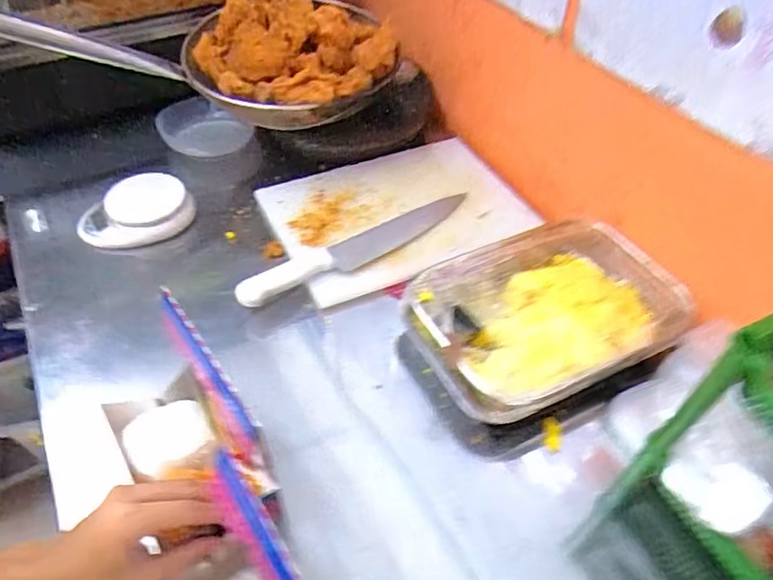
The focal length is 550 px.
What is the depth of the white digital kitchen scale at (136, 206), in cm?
80.3
